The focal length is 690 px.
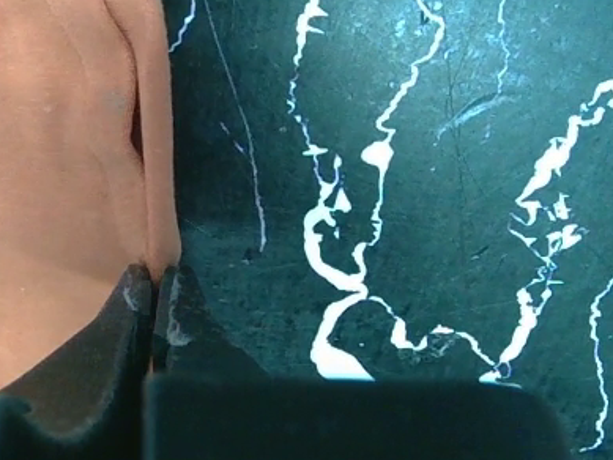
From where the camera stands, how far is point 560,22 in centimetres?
15.3

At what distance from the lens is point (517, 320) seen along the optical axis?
0.199 meters

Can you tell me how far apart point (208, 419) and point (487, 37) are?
139 mm

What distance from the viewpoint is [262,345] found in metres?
0.201

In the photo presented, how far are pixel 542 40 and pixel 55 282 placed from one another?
13.1 cm

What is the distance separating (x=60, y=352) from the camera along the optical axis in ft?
0.300

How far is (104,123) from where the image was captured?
14.9 centimetres

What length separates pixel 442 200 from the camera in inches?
6.95

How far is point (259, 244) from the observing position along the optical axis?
18.1 centimetres

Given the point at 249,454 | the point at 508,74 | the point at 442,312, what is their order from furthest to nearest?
the point at 442,312 > the point at 508,74 > the point at 249,454

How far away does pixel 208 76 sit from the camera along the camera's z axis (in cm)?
15.5

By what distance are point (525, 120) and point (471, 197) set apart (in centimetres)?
2.2

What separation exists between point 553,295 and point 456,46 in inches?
3.02

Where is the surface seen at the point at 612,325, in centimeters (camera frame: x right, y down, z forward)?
(8.1, 2.5, 20.1)

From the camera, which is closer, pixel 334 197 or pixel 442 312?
pixel 334 197

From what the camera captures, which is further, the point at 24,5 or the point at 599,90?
the point at 599,90

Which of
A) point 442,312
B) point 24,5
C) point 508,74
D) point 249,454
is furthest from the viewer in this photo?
point 442,312

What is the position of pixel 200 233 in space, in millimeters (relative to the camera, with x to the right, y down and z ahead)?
(-28, 1, 178)

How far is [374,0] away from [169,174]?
0.193 feet

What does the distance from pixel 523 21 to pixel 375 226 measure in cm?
5.9

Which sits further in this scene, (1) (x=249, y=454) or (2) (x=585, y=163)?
(2) (x=585, y=163)

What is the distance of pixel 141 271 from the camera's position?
0.450 ft

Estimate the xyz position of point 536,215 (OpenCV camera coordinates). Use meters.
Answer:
(0.056, -0.004, 0.180)
